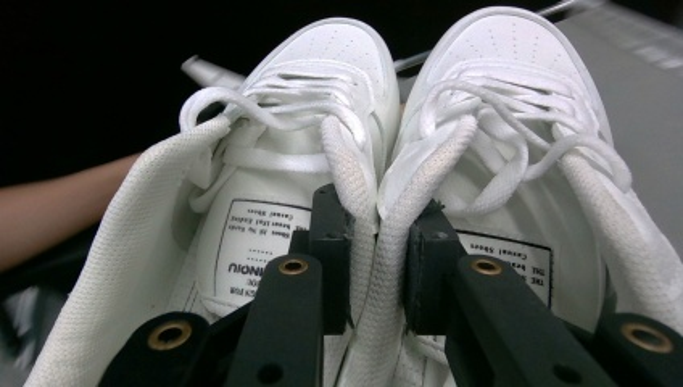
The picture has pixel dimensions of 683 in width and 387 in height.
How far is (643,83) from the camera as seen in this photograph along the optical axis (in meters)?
0.348

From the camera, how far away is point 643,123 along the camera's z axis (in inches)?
12.69

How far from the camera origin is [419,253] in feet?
0.263

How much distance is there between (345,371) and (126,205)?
0.238 ft

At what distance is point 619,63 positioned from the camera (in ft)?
1.209

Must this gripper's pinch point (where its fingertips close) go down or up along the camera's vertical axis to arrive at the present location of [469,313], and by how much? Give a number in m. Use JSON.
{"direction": "down", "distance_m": 0.017}

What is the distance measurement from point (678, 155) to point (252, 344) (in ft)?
1.281

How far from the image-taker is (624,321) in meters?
0.059

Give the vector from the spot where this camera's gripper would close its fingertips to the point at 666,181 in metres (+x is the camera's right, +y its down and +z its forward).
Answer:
(0.259, -0.016, 0.174)

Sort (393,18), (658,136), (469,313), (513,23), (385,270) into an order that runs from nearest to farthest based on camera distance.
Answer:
(469,313) < (385,270) < (513,23) < (658,136) < (393,18)

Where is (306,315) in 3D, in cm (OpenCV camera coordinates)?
(-0.6, 2.1, 6.0)

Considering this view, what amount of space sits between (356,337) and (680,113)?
39.6 centimetres

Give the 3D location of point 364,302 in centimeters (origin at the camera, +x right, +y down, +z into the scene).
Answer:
(0.6, 2.9, 9.3)

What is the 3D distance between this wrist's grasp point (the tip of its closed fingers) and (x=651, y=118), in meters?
0.359

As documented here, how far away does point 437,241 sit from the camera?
7.7 cm

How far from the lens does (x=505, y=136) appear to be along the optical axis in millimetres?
123

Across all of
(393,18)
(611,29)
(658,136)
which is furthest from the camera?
(393,18)

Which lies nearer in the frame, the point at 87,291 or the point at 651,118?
the point at 87,291

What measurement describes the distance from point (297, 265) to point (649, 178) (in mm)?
348

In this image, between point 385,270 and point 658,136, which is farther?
point 658,136

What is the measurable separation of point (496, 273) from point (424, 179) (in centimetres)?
2.9

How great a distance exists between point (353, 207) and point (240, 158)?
69 millimetres

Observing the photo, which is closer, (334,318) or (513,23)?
(334,318)

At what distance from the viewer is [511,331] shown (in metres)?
0.057

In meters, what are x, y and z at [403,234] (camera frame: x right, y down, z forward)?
(0.016, 0.010, 0.088)

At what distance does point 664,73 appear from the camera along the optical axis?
34.8 cm

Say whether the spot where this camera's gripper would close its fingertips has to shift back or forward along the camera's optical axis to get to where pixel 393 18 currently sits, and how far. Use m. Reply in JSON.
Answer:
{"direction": "forward", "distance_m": 0.485}
